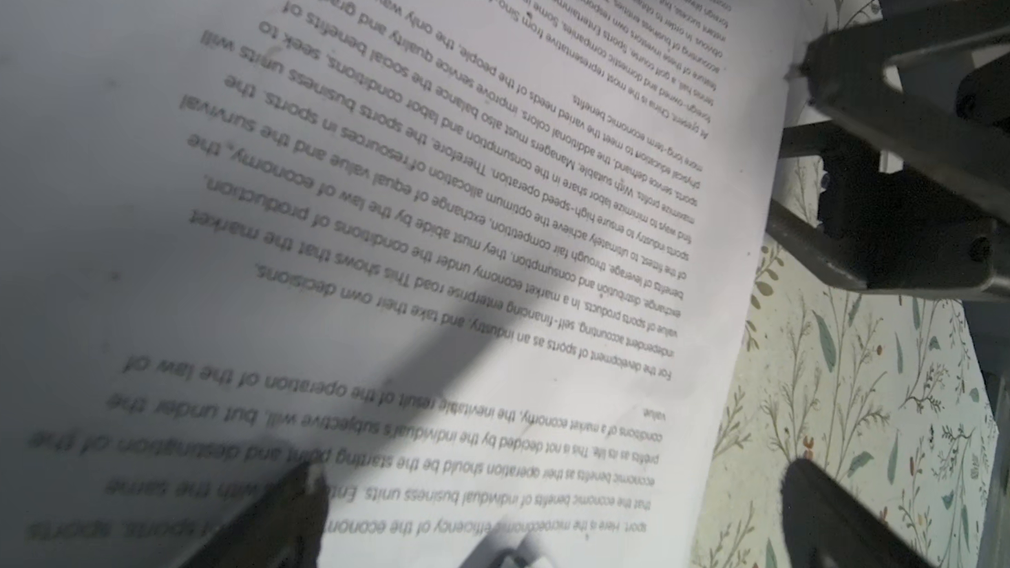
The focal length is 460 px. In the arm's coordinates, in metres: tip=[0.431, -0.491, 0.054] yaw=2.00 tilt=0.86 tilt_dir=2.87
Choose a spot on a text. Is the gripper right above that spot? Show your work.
Text: at (463, 208)
Going straight down, the gripper lands at: (476, 451)
Gap right in the image ≈ -0.006 m
Gap up in the image ≈ 0.058 m
Image right, in the arm's axes = (cos(yaw), sin(yaw)) = (cos(2.00), sin(2.00)) = (-0.416, 0.909)
Image up, in the arm's axes = (-sin(yaw), cos(yaw)) = (-0.909, -0.416)
Move = gap right × image right + gap up × image up = -0.006 × (-0.416, 0.909) + 0.058 × (-0.909, -0.416) = (-0.050, -0.030) m
Goal = tip + move = (0.431, -0.491) + (-0.050, -0.030) = (0.381, -0.521) m
Distance to move = √((-0.050)² + (-0.030)²) = 0.058 m
Lined up (within 0.02 m)? 0.058 ≥ 0.02, so no
